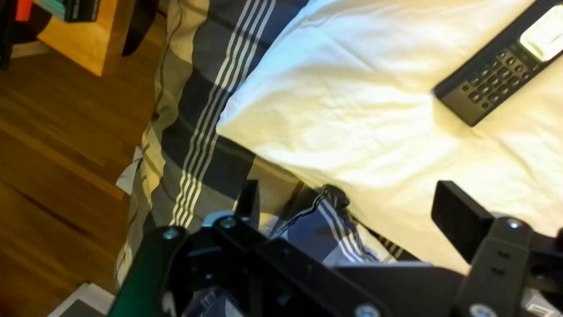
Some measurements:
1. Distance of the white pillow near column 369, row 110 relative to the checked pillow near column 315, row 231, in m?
0.174
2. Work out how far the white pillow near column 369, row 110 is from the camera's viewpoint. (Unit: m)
0.347
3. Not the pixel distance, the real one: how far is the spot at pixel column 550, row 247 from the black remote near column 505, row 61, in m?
0.242
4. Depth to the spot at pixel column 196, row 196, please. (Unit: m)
0.527
